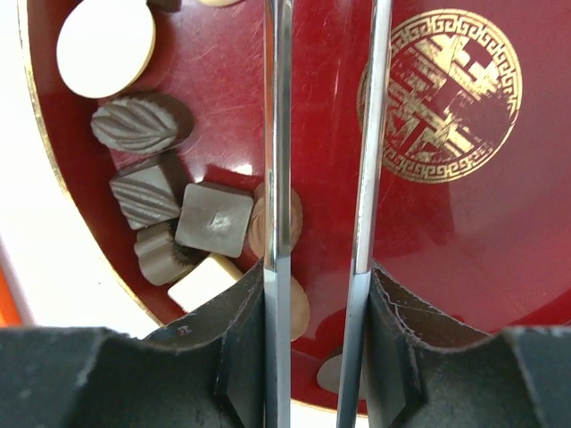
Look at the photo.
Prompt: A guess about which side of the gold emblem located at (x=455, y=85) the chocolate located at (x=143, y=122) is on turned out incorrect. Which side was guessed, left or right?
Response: right

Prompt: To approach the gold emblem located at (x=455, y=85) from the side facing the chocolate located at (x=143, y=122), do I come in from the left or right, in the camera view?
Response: left

